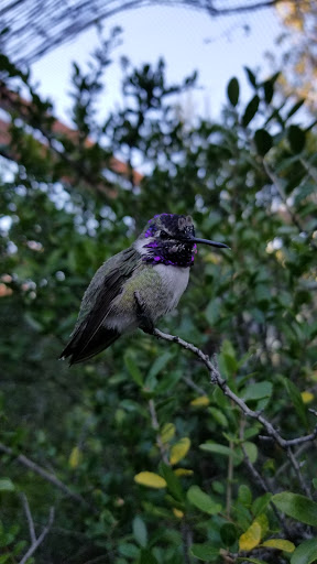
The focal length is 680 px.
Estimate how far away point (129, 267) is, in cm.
24.2
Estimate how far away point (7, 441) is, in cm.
34.9
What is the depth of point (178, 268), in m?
0.24
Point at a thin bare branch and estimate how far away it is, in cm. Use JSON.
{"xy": [157, 431], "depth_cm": 31.8}
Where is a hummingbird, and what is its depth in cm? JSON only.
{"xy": [137, 286], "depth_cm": 24.0}
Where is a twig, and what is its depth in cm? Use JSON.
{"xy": [229, 480], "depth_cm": 28.8}
